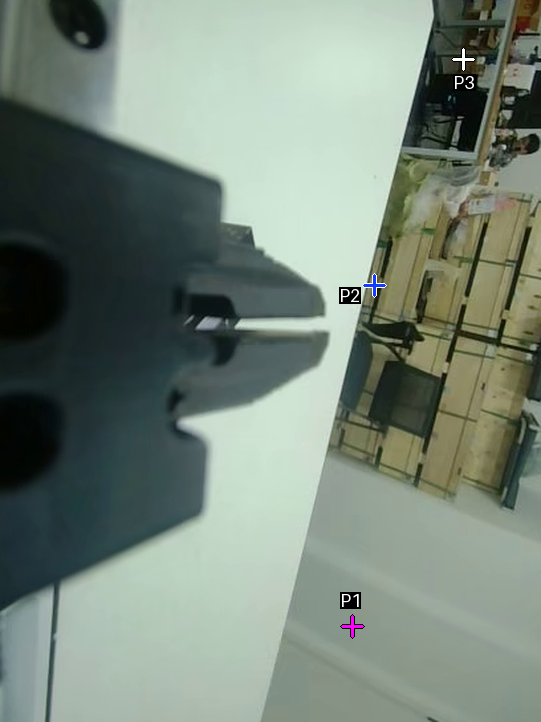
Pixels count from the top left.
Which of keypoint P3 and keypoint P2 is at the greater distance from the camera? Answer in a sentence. The more distant is keypoint P3.
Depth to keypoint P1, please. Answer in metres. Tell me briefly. Around 2.81 m.
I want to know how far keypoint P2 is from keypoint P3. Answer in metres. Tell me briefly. Straight line: 2.48 m.
